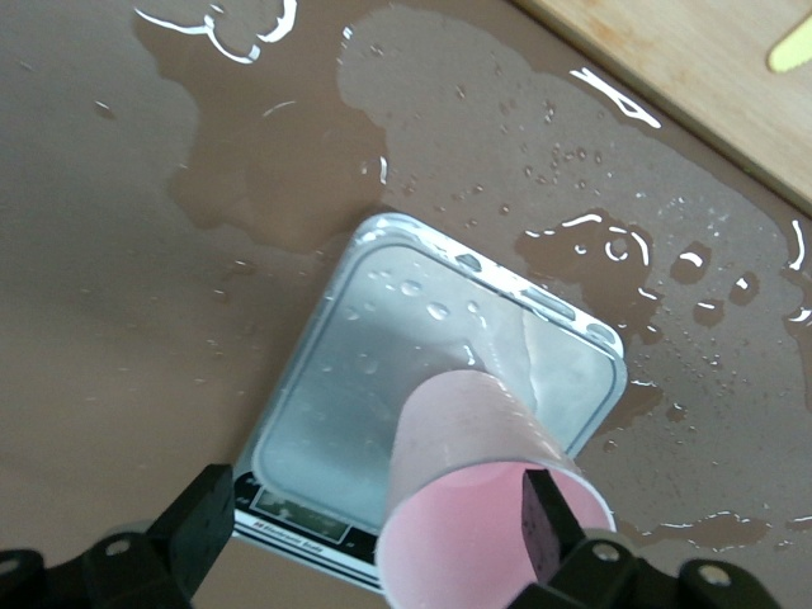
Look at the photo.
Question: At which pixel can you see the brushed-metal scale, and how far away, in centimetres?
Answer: x=379, y=379, 22.5 centimetres

